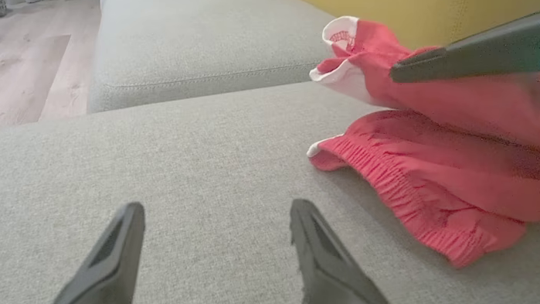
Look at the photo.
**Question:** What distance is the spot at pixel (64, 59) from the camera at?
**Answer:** 177.6 cm

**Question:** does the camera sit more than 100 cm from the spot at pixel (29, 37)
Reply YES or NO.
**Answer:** YES

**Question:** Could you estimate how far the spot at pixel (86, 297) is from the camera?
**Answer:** 6.7 cm

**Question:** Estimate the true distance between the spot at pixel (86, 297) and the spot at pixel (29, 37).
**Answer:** 257.7 cm

